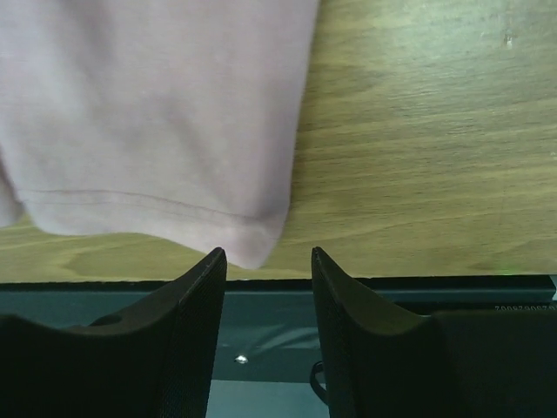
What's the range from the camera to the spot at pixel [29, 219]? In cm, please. About 18.8 cm.
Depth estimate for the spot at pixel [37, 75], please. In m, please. The spot at pixel [37, 75] sits about 0.130 m away.
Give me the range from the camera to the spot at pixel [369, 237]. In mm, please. Depth: 170 mm.
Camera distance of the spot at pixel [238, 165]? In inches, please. Roughly 5.9 in from the viewpoint.
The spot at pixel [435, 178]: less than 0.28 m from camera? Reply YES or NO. YES
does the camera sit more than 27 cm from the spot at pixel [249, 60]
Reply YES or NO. NO
